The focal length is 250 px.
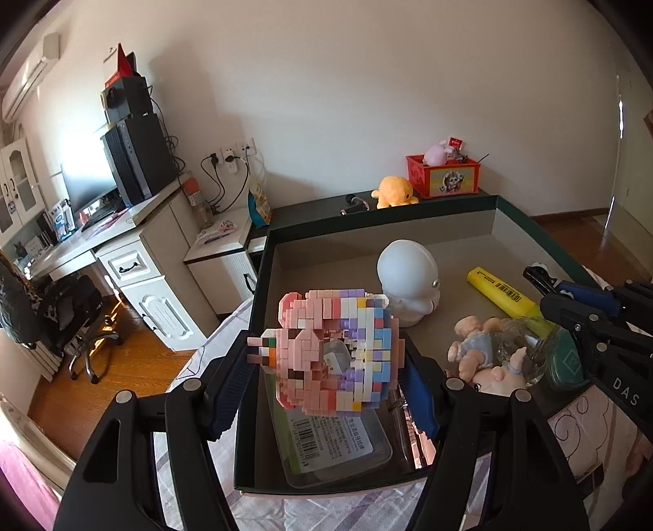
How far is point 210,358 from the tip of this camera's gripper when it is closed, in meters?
0.137

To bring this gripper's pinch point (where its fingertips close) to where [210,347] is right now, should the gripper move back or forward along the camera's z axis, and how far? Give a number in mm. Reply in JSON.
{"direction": "forward", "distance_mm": 88}

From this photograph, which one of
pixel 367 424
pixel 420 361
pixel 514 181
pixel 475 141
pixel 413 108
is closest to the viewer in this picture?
pixel 420 361

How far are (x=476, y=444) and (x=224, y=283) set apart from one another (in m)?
1.118

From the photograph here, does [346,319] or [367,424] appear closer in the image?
[346,319]

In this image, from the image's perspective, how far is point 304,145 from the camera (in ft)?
3.610

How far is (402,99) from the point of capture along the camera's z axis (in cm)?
97.6

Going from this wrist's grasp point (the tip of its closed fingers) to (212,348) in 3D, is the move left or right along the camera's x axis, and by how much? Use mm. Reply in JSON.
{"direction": "left", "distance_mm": 104}

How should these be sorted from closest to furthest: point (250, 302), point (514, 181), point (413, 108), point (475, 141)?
point (250, 302) < point (413, 108) < point (475, 141) < point (514, 181)

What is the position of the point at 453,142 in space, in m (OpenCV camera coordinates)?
(0.707, -0.672, 1.081)

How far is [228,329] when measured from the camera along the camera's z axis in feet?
0.767

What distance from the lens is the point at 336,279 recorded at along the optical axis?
0.850ft

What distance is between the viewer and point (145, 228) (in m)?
0.749

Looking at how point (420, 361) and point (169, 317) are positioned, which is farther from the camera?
point (169, 317)

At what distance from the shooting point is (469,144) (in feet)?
3.629

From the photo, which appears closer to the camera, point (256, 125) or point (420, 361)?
point (420, 361)

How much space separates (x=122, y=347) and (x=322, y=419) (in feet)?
5.694

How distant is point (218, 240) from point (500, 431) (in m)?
1.096

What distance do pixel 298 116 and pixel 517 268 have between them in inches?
43.85

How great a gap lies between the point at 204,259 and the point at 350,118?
0.923 metres

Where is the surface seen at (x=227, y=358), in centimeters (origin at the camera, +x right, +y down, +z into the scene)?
(-3.6, 3.5, 8.9)

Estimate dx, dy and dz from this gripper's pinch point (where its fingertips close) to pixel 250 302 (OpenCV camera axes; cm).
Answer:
(-7.6, 0.1, 13.4)

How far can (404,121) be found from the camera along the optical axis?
104.6 centimetres

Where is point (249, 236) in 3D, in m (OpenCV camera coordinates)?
(-0.313, -0.142, 1.068)

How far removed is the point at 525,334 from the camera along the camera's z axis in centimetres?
12.2

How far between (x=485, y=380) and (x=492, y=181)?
161.5 cm

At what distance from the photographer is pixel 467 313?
0.629 ft
